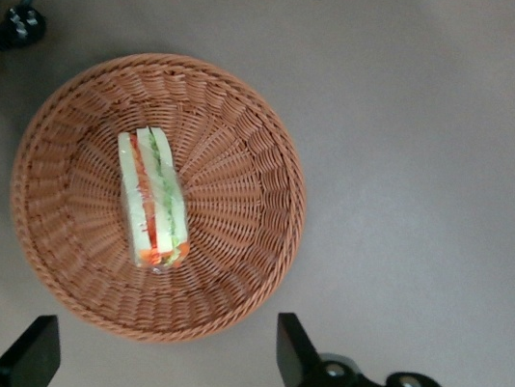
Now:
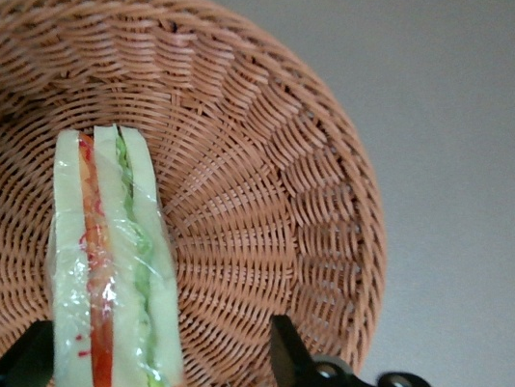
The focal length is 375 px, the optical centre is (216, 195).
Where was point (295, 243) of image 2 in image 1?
[260, 184]
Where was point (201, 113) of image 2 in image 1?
[195, 113]
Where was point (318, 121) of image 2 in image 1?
[256, 113]
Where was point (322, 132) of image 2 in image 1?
[259, 119]
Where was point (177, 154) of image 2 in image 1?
[184, 139]
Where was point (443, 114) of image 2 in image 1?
[349, 94]
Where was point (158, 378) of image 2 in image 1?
[176, 239]
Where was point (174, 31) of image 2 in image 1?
[172, 74]
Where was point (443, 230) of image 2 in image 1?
[356, 168]
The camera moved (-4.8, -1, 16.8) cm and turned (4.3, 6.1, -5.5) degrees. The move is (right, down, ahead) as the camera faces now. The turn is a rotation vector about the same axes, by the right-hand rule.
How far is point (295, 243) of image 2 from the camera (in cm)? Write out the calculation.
Same point in image 1: (260, 184)
Lens distortion: small
With the camera's turn undone = (260, 184) rotated by (-4.3, -6.1, 5.5) degrees = (219, 214)
Shift in x = 219 - 295 = -76 px
Pixels from centre = 219 - 216 = 3 px
Depth = (focal length * move right - pixels from centre * move ahead) / shift = (375 * (-4.8) - 3 * 16.8) / (-76) = (-1800 - 50.4) / (-76) = -1850.4 / (-76) = 24.3 cm
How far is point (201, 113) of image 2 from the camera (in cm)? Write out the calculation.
Same point in image 1: (195, 113)
Lens distortion: small
With the camera's turn undone = (195, 113) rotated by (-4.3, -6.1, 5.5) degrees = (162, 138)
Shift in x = 162 - 201 = -39 px
Pixels from centre = 162 - 216 = -54 px
Depth = (focal length * move right - pixels from centre * move ahead) / shift = (375 * (-4.8) - (-54) * 16.8) / (-39) = (-1800 - (-907.2)) / (-39) = -892.8 / (-39) = 22.9 cm
